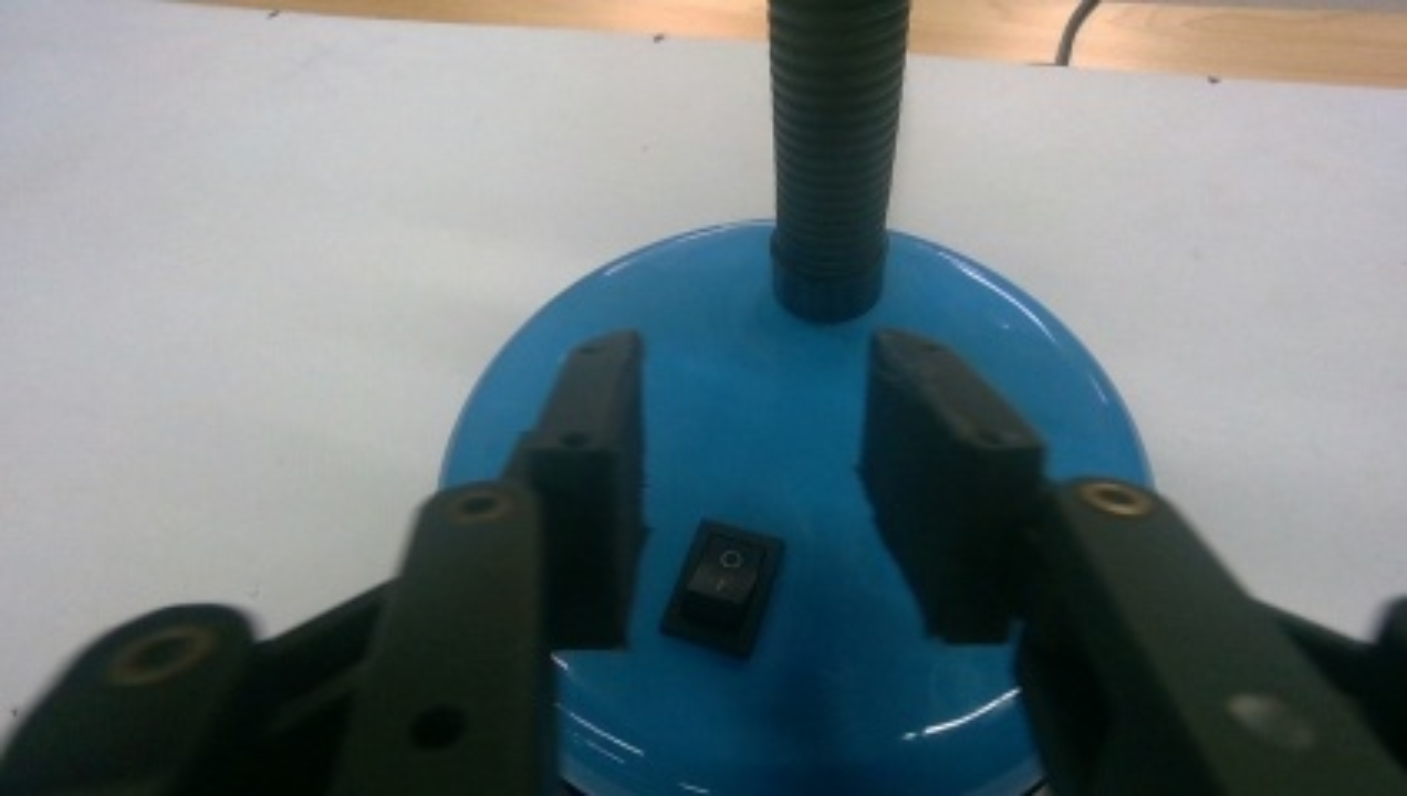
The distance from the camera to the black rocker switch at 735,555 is 0.118m.
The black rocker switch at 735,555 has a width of 0.014m.
